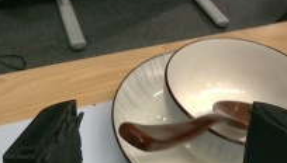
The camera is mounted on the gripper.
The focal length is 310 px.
the brown spoon at 175,131 vs point 97,117, which is further away Answer: point 97,117
point 220,120 vs the cup at 245,89, which is further away Answer: the cup at 245,89
point 257,41 vs point 131,13, which is further away Answer: point 131,13
point 197,83 vs point 120,59, which is further away Answer: point 120,59
At what distance from the camera does point 194,145 appear? Answer: 207mm
Work out how far the brown spoon at 175,131 is from the cup at 245,89. Answer: 136mm
If you stretched a string from point 194,145 straight to point 197,83, how long would it be? Answer: 66mm
